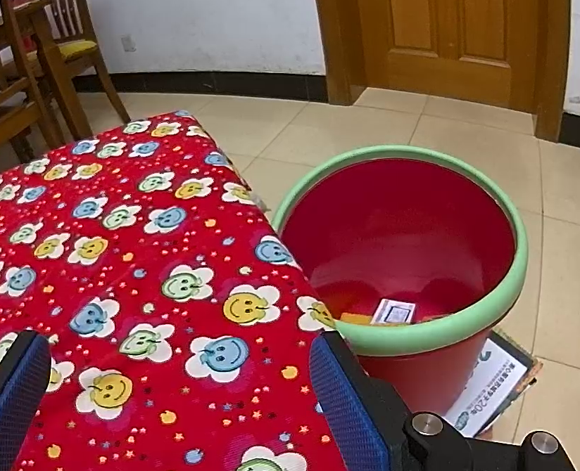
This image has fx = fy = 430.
Determine whether the red bucket @ (507, 233) is located at a distance greater than 60 cm from the camera. (yes/no)

No.

Camera distance of the spot at pixel (293, 137) (centimeters)? Reply in plain English.

Close to 163.4 cm.

Looking at this photo, would you say the spot at pixel (322, 149) is nearer to the camera than the spot at pixel (237, 192)? (yes/no)

No.

need distance the spot at pixel (223, 467) to the red bucket @ (507, 233)
(Unit: centimeters) Reply in plain English.

approx 31.2 cm

